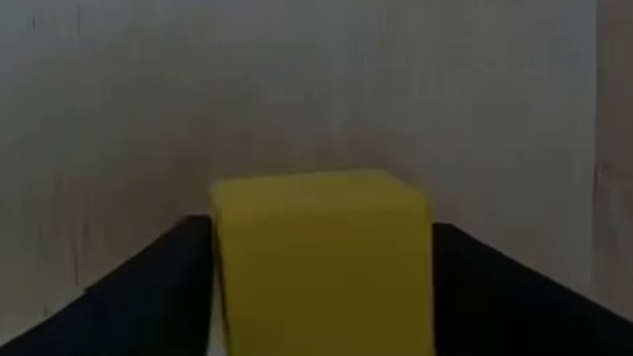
How far away does the spot at (x=67, y=201) sit from the point where this was shot in cm? Answer in a sentence.
Answer: In camera coordinates, the spot at (x=67, y=201) has a depth of 10.7cm.
From the viewpoint of this shot, is the spot at (x=361, y=16) under 5cm away? Answer yes or no.
Answer: no
How far off is the spot at (x=92, y=255) from whoever took this picture in cm? Answer in a sentence.
Answer: Measured from the camera, the spot at (x=92, y=255) is 10.9cm away.
Is the separation between the spot at (x=620, y=209) and the camera under 10cm? Answer yes or no.
Answer: no
From where this photo was taken, how far away is the spot at (x=382, y=137) in cm? Answer in a sentence.
Answer: The spot at (x=382, y=137) lies at roughly 11.8cm from the camera.
Range to the spot at (x=404, y=100) in cm? Answer in a sentence.
Answer: In camera coordinates, the spot at (x=404, y=100) has a depth of 11.8cm.
How far does the camera sit from the spot at (x=170, y=133) in cm? Answer in a sentence.
Answer: By my estimate, the spot at (x=170, y=133) is 10.9cm from the camera.
